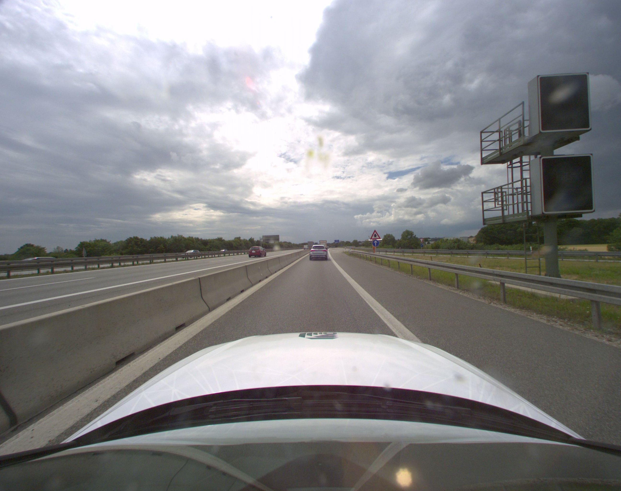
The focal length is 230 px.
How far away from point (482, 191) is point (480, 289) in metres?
3.59

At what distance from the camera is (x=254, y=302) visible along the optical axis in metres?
6.25

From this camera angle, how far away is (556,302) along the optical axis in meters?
5.93

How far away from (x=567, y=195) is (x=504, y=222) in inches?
82.6

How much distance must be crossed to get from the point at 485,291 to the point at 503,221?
2403mm

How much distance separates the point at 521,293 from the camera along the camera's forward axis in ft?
23.7

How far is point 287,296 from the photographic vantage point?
6.96 metres

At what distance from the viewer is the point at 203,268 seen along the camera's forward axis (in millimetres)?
16509

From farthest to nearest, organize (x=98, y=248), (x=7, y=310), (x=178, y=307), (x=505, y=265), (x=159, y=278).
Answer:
(x=98, y=248) > (x=505, y=265) > (x=159, y=278) > (x=7, y=310) > (x=178, y=307)

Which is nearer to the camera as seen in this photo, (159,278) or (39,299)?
(39,299)

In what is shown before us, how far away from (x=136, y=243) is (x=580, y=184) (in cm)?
9752

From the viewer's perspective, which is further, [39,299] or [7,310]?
[39,299]

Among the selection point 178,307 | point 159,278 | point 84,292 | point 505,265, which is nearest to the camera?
point 178,307

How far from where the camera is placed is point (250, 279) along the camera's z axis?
9.09 m

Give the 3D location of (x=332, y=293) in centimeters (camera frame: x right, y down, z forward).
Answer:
(53, 151, 714)

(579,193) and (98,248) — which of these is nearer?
(579,193)

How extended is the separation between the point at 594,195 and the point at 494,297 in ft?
12.5

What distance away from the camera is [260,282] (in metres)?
9.90

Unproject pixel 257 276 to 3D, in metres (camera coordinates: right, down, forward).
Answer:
(-2.52, 1.39, 10.24)

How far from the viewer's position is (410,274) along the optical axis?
11.8 meters

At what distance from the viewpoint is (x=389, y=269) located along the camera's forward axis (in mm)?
14452

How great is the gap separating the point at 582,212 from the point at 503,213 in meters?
1.76

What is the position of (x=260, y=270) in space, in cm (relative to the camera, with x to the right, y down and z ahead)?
(-258, 121, 1106)
